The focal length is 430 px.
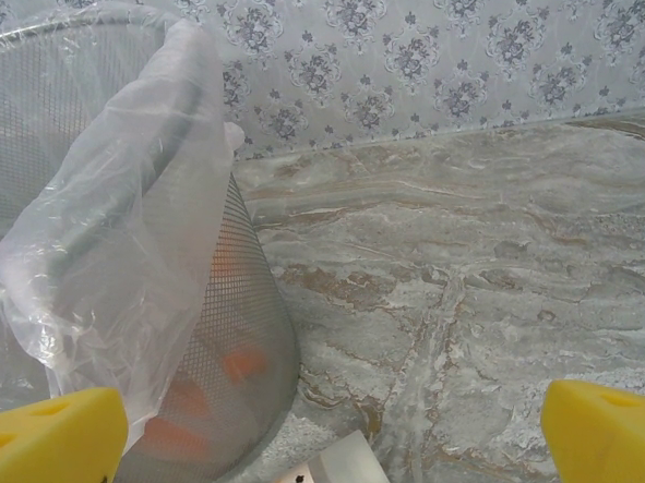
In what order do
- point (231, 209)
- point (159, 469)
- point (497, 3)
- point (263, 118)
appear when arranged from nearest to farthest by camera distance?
point (231, 209) < point (159, 469) < point (497, 3) < point (263, 118)

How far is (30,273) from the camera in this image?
114mm

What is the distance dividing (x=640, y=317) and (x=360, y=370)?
24.3 centimetres

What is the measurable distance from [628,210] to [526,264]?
12.4 centimetres

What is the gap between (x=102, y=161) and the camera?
0.435ft

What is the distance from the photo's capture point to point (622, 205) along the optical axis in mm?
428

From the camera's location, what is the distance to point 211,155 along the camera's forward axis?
186 millimetres

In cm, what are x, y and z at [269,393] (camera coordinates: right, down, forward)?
(-4.1, 11.6, 32.5)

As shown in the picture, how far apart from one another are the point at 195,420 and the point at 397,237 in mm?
282

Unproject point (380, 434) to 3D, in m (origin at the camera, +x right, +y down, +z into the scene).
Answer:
(0.047, 0.156, 0.341)

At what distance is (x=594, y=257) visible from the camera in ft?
1.31

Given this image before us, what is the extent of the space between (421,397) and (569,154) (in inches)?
13.24

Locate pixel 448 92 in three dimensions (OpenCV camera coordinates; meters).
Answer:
(0.157, -0.187, 0.529)

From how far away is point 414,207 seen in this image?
484 mm

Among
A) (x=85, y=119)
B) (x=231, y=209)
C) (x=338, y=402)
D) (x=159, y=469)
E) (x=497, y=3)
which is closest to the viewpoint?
(x=231, y=209)

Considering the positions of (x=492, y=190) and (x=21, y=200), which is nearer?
(x=21, y=200)

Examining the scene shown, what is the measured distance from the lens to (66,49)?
28.1 cm

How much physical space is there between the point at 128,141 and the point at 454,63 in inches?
18.00

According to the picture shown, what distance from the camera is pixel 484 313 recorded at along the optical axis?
1.269 feet

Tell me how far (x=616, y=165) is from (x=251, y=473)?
0.48 m

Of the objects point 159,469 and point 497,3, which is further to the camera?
point 497,3

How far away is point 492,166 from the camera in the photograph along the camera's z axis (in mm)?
499

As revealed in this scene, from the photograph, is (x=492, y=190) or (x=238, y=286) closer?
(x=238, y=286)
